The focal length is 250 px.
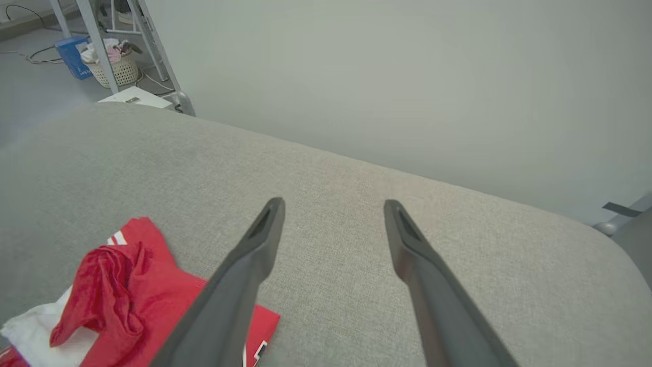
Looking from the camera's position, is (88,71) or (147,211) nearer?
(147,211)

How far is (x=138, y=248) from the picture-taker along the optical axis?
257mm

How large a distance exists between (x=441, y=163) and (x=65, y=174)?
70.2 cm

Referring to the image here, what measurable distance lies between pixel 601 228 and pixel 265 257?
75.2cm

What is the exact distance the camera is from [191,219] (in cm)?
32.6

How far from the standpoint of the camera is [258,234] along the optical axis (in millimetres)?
89

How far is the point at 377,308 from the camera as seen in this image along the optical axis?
0.853 ft

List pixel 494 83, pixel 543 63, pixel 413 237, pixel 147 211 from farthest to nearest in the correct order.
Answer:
pixel 494 83 → pixel 543 63 → pixel 147 211 → pixel 413 237

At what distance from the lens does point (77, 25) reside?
76.27 inches

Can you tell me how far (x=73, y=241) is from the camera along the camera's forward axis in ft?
0.99

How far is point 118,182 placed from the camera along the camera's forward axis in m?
0.37

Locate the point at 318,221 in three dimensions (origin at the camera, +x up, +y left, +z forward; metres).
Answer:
(-0.053, 0.009, 0.332)

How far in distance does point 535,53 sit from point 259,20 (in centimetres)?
50.5

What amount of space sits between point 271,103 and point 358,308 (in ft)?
1.85

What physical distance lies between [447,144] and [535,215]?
8.34 inches

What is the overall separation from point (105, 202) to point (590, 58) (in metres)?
0.73

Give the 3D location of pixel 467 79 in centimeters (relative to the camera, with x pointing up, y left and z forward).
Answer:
(17.9, -25.0, 43.1)

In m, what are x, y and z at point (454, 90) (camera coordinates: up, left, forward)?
(0.167, -0.237, 0.453)

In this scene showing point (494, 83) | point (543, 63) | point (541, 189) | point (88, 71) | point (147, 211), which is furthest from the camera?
point (88, 71)

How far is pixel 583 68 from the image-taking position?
0.35 meters

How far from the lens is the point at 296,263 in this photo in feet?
0.95

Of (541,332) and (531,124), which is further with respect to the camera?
(531,124)

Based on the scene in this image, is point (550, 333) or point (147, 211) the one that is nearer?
point (550, 333)
